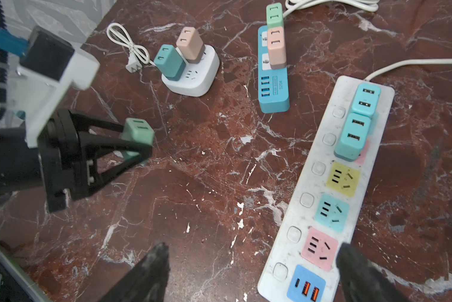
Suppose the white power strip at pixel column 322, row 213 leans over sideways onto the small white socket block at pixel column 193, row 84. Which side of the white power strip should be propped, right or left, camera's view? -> left
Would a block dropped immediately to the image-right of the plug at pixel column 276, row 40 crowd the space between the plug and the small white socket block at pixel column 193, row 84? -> no
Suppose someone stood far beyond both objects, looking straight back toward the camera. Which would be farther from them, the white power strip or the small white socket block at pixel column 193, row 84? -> the white power strip
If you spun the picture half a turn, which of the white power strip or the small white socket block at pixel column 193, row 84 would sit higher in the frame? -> the white power strip
